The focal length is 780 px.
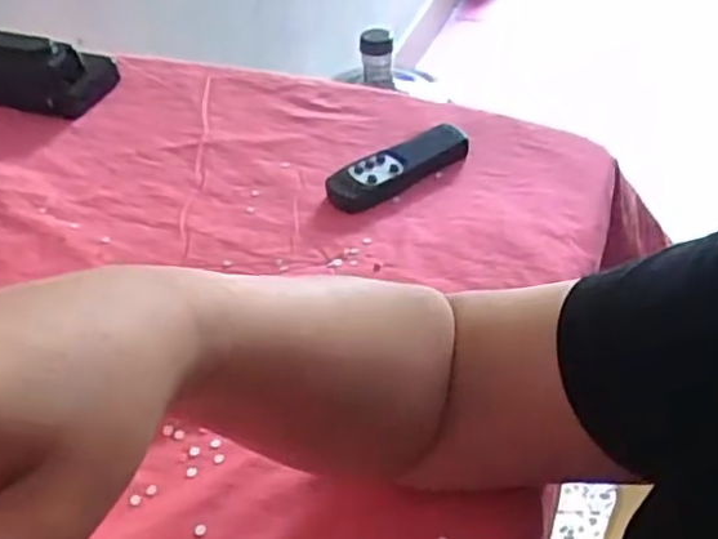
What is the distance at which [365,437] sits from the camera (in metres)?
0.32

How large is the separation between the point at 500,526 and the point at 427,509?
0.115ft

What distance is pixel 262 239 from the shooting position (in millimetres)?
541

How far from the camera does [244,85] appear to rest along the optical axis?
0.70m

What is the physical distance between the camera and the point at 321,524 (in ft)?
1.23

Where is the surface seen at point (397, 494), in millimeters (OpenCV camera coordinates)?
(19, 108, 378)

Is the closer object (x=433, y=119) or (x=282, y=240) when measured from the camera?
(x=282, y=240)

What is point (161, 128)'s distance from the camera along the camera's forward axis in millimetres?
653

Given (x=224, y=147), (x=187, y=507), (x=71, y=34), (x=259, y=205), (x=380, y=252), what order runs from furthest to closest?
(x=71, y=34)
(x=224, y=147)
(x=259, y=205)
(x=380, y=252)
(x=187, y=507)

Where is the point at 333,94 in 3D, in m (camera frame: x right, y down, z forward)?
(-0.023, -0.153, 0.687)

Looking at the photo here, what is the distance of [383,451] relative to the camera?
1.078 ft

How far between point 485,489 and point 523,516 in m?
0.02

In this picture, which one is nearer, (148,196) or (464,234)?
(464,234)

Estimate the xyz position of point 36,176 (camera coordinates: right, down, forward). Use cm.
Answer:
(-25.0, -7.3, 60.7)

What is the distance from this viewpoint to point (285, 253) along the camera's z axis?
52.7cm

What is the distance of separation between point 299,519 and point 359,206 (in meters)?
0.24

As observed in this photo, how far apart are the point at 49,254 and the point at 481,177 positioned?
31.0 centimetres

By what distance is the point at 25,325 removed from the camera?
0.17 m

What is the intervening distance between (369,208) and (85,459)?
402 millimetres

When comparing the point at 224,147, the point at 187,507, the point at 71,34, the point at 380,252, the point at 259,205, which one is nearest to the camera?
the point at 187,507

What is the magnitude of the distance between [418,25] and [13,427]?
2.58 m

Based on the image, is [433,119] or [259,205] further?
[433,119]

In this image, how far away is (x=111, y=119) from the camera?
66.2 cm
